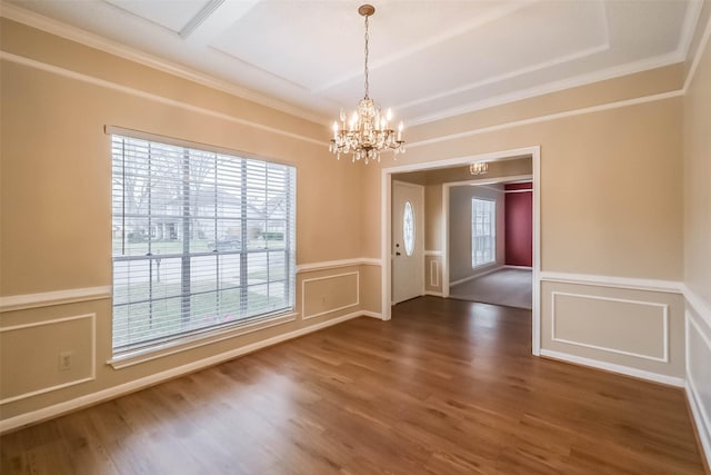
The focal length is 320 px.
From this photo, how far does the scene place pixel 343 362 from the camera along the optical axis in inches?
133

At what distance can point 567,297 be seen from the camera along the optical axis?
11.1 feet

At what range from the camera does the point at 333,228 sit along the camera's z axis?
467cm

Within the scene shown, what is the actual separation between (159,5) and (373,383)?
11.3ft

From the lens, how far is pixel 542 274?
11.5 feet

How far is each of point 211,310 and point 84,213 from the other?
1.43m

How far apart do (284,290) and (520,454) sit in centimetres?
297

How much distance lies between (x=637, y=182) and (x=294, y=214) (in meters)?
3.63

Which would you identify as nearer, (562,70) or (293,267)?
(562,70)

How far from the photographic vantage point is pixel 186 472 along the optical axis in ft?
6.09

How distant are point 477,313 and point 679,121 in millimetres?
3483

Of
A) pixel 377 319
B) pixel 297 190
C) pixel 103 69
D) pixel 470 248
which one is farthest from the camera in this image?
pixel 470 248

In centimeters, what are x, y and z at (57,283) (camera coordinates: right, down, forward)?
(-229, 35, 242)

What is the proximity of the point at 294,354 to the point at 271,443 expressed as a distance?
59.1 inches

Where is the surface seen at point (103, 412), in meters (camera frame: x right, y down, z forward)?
(-1.96, 1.36, 2.46)

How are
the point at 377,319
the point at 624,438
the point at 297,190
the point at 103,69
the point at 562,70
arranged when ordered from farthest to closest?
the point at 377,319
the point at 297,190
the point at 562,70
the point at 103,69
the point at 624,438

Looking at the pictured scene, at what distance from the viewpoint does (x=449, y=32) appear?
253 cm

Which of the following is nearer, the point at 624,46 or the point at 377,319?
the point at 624,46

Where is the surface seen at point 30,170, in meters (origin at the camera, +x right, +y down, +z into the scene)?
(-2.37, -0.49, 2.31)

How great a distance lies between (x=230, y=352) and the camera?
11.4 feet

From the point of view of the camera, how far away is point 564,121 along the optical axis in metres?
3.33

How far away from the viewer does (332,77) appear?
3.32 meters
